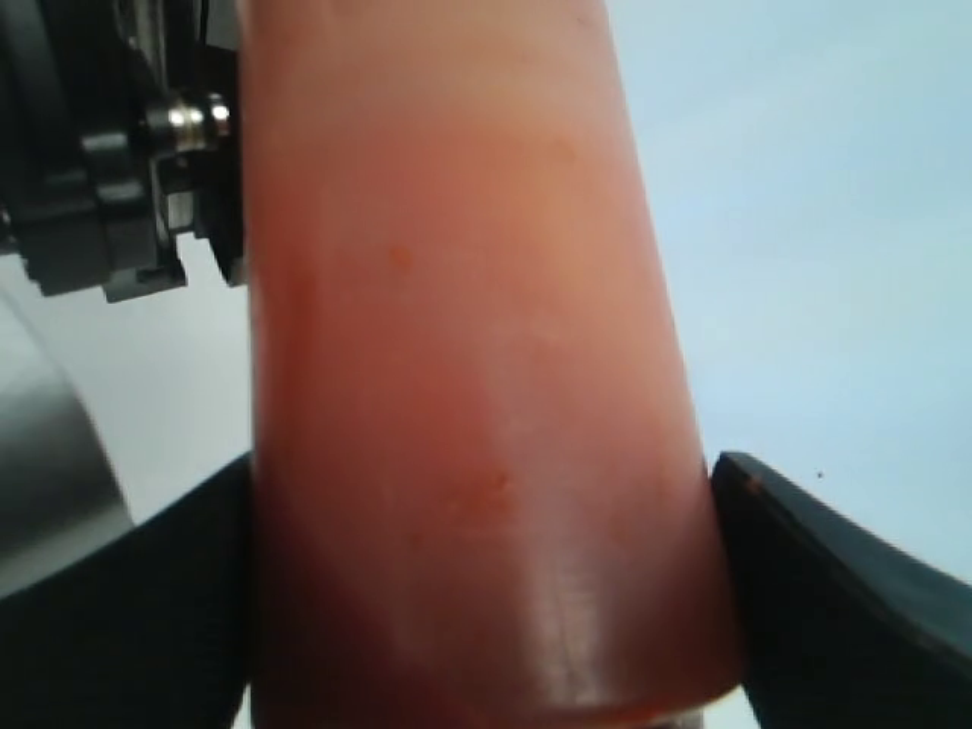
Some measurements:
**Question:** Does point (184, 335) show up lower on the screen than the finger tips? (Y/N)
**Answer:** N

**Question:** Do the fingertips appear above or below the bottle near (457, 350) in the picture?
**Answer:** below

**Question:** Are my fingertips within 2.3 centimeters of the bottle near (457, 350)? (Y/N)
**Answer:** N

